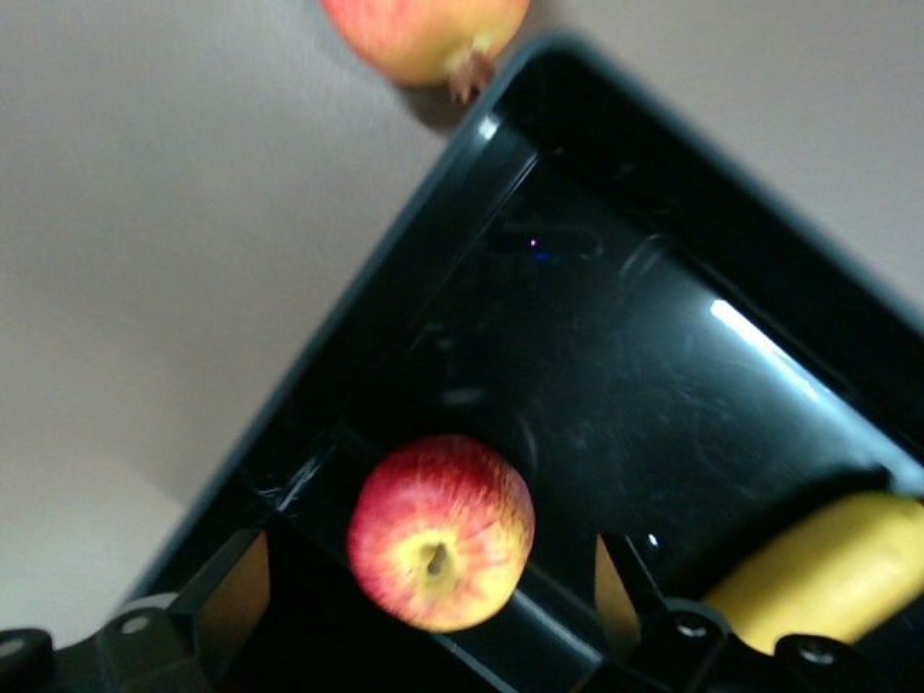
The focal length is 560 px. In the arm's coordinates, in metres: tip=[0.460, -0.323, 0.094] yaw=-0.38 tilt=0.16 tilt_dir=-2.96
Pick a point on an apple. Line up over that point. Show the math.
Apple: pixel (439, 532)
Going straight down, the gripper lands at: (450, 510)
Offset right in the picture ≈ -0.004 m
Offset up in the picture ≈ -0.008 m
Picture right, in the arm's axes = (cos(yaw), sin(yaw)) = (cos(-0.38), sin(-0.38)) = (0.929, -0.371)
Picture up, in the arm's axes = (-sin(yaw), cos(yaw)) = (0.371, 0.929)
Move = offset right × picture right + offset up × picture up = -0.004 × (0.929, -0.371) + (-0.008) × (0.371, 0.929) = (-0.007, -0.006) m
Target = tip + move = (0.460, -0.323) + (-0.007, -0.006) = (0.453, -0.329) m
Distance to move = √((-0.007)² + (-0.006)²) = 0.009 m
Lined up already (within 0.02 m)? 0.009 < 0.02, so yes
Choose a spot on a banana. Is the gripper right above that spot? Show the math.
Banana: pixel (830, 569)
Going straight down, the gripper lands at: (450, 510)
Offset right in the picture ≈ 0.144 m
Offset up in the picture ≈ -0.033 m
Picture right, in the arm's axes = (cos(yaw), sin(yaw)) = (cos(-0.38), sin(-0.38)) = (0.929, -0.371)
Picture up, in the arm's axes = (-sin(yaw), cos(yaw)) = (0.371, 0.929)
Move = offset right × picture right + offset up × picture up = 0.144 × (0.929, -0.371) + (-0.033) × (0.371, 0.929) = (0.122, -0.084) m
Target = tip + move = (0.460, -0.323) + (0.122, -0.084) = (0.582, -0.407) m
Distance to move = √(0.122² + (-0.084)²) = 0.148 m
Lined up (within 0.02 m)? 0.148 ≥ 0.02, so no
